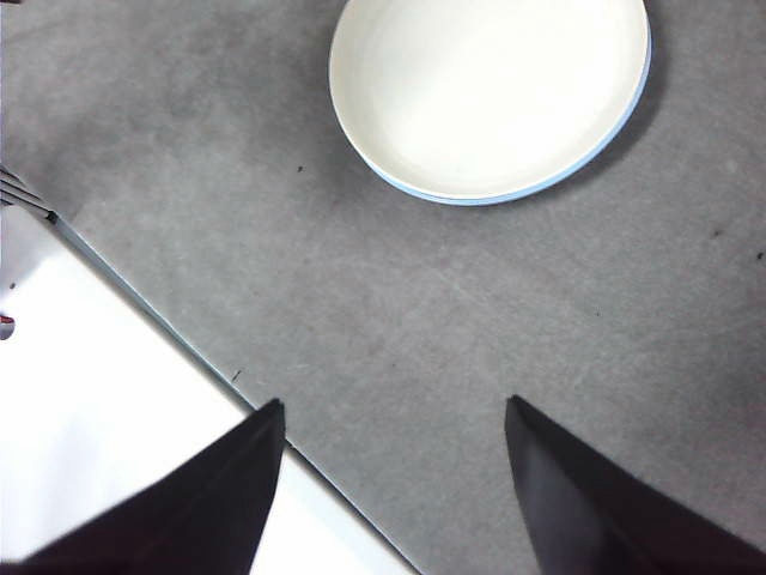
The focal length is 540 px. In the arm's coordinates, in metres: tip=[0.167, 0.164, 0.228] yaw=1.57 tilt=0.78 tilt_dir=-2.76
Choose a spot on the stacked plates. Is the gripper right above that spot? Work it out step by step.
Stacked plates: pixel (492, 90)
Spot straight below the gripper: (518, 454)
Gap right in the image ~ 0.002 m
Gap up in the image ~ 0.235 m
Image right, in the arm's axes = (cos(yaw), sin(yaw)) = (cos(1.57), sin(1.57)) = (0.001, 1.000)
Image up, in the arm's axes = (-sin(yaw), cos(yaw)) = (-1.000, 0.001)
Move = gap right * image right + gap up * image up = 0.002 * (0.001, 1.000) + 0.235 * (-1.000, 0.001) = (-0.235, 0.002) m
New position = tip + move = (0.167, 0.164) + (-0.235, 0.002) = (-0.068, 0.166) m
Length of the move = sqrt((-0.235)**2 + 0.002**2) = 0.235 m
Lined up (within 0.02 m)? 0.235 >= 0.02, so no
